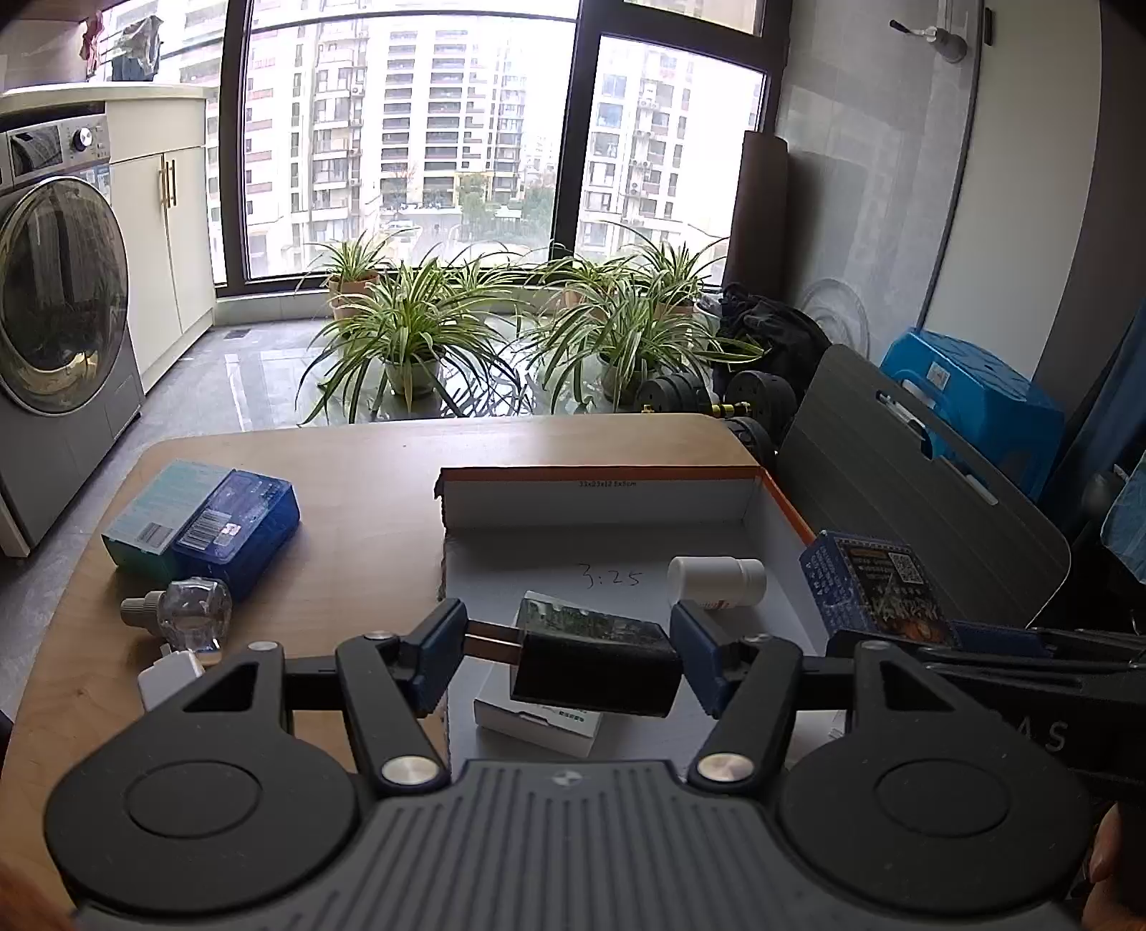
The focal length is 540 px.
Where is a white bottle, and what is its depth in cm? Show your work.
Pixel: (717, 581)
Edge pixels: (716, 556), (716, 606)
Size in pixels = 606 - 556 = 50 px
Real size ≈ 3.0 cm
Depth = focal length * real size / size in pixels = 540 * 3.0 / 50 = 32.4 cm
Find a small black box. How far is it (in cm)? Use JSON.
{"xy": [595, 674], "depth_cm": 12.8}
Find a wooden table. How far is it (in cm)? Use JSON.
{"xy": [373, 516], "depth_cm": 36.0}
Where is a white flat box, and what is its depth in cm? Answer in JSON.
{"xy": [538, 724], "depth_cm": 22.4}
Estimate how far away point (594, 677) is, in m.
0.128
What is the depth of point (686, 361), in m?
1.193
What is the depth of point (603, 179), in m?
1.631
